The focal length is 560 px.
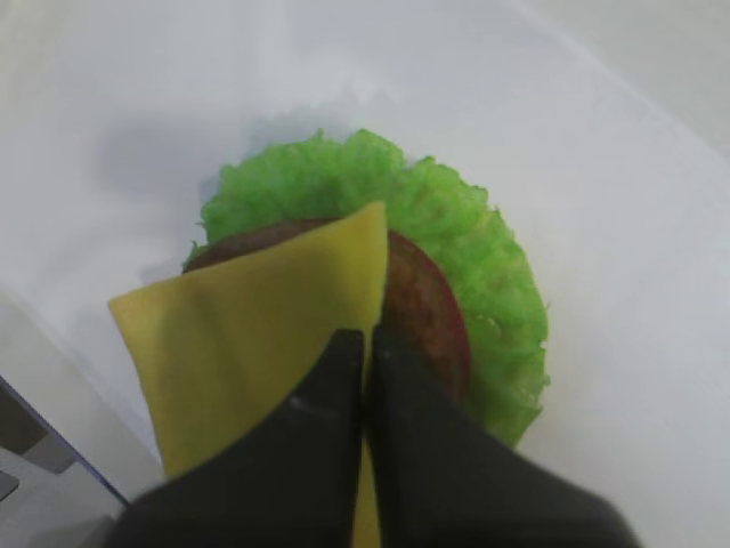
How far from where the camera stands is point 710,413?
6.41 inches

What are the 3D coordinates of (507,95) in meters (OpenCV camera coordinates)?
(0.043, -0.050, 0.172)

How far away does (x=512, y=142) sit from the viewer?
0.566 ft

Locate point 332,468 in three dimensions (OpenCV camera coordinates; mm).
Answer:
(-4, 25, 65)

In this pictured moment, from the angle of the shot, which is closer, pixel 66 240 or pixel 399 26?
pixel 399 26

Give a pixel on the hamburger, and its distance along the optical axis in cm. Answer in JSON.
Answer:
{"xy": [428, 309], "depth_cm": 14.3}

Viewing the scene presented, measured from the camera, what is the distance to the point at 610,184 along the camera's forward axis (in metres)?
0.166

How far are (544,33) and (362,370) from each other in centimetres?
12.1

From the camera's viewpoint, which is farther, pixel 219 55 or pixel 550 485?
pixel 219 55

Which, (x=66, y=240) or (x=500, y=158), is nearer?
(x=500, y=158)

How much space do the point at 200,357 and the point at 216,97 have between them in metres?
0.097

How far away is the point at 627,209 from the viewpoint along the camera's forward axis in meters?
0.165

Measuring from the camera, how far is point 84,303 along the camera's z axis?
0.220 m

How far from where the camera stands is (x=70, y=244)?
0.221m

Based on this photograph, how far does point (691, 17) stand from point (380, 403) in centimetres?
14.3

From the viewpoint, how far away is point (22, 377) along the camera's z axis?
0.690 ft

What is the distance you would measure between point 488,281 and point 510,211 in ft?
0.097

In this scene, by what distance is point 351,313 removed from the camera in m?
0.136
